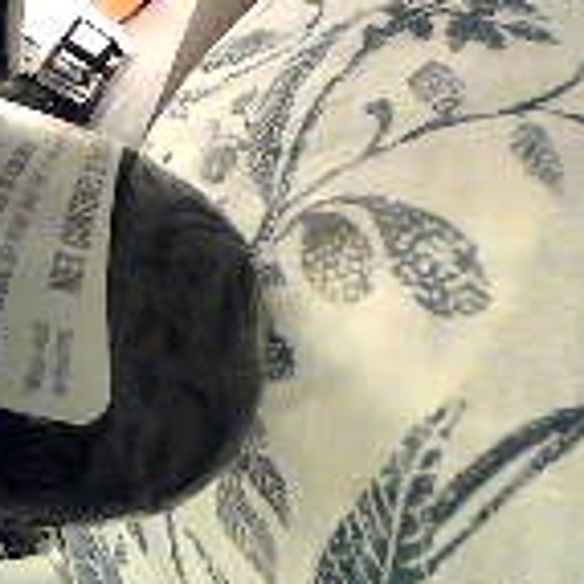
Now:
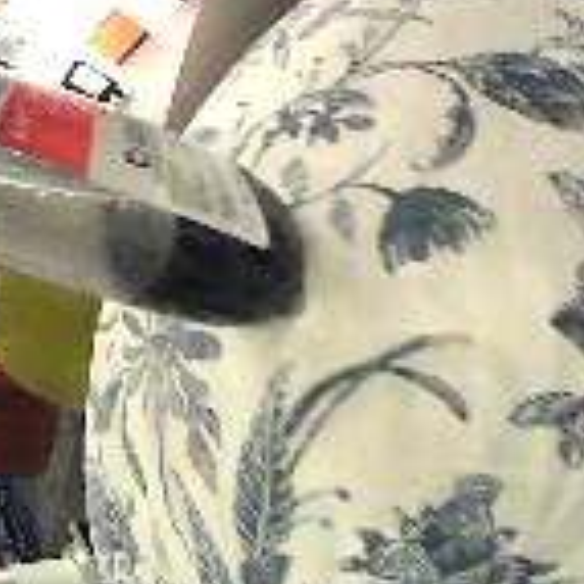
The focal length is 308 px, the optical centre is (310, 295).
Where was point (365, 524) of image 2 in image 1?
out of view
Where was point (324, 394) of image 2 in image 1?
[516, 455]
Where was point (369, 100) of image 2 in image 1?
[537, 11]
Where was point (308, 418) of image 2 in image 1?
[480, 494]
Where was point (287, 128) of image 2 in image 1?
[407, 27]
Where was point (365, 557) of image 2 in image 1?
out of view
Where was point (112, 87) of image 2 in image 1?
[112, 47]
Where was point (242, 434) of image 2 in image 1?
[341, 512]
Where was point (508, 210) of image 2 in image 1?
out of view
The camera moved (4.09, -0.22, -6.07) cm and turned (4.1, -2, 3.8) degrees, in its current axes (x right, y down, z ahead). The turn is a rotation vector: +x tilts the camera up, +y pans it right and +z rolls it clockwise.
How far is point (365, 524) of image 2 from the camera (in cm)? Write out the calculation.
Match in image 1: out of view, so can't triangulate
Estimated depth: about 8.9 cm
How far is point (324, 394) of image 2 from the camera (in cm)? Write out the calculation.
Match in image 1: (516, 455)
Lens distortion: too large to triangulate
Estimated depth: about 10.7 cm
